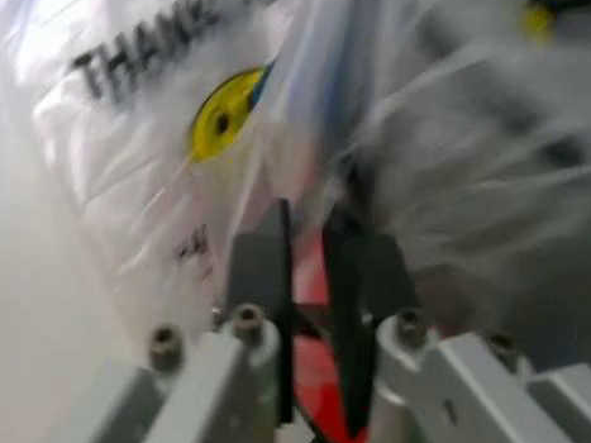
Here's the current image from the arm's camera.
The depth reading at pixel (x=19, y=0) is 13.0 in.
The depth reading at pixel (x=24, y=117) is 13.5 in.
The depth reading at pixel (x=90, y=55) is 13.3 in.
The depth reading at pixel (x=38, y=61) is 12.7 in.
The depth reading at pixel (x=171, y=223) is 14.6 in.
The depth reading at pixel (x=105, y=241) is 13.7 in.
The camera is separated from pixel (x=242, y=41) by 15.6 in.
